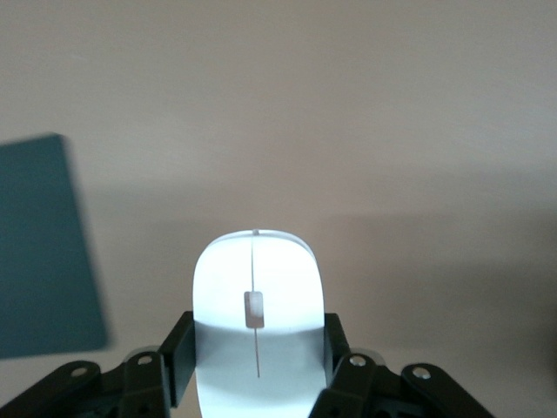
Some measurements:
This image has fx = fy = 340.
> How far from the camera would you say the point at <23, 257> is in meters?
0.317 meters
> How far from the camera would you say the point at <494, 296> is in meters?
0.273 meters
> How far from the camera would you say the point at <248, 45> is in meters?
0.270 meters
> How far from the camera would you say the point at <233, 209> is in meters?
0.289 meters
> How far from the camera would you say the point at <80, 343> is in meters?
0.324 meters
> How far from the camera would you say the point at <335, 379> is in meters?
0.103 meters
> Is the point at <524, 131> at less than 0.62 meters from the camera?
yes
